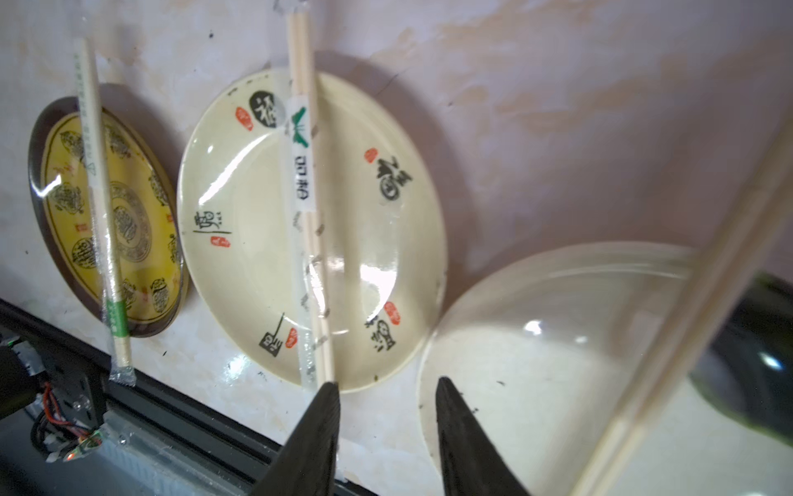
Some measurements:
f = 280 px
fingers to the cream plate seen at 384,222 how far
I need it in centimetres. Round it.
7
